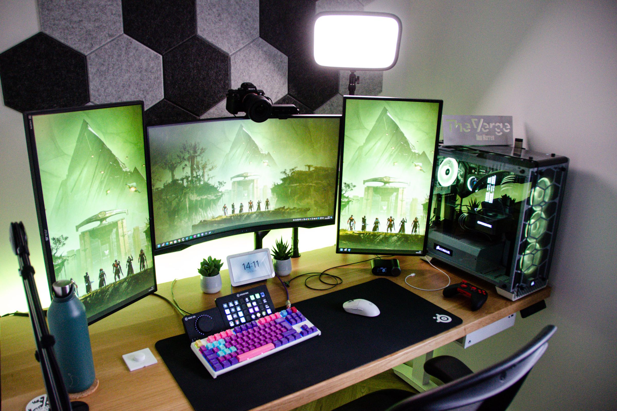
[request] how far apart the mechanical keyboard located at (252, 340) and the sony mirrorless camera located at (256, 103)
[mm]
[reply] The distance is about 690 millimetres.
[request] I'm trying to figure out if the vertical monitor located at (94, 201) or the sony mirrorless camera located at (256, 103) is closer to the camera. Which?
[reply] The closer one is the vertical monitor.
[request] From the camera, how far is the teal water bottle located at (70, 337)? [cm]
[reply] Looks like 134.9 centimetres.
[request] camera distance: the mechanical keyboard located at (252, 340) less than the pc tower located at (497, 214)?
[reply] Yes.
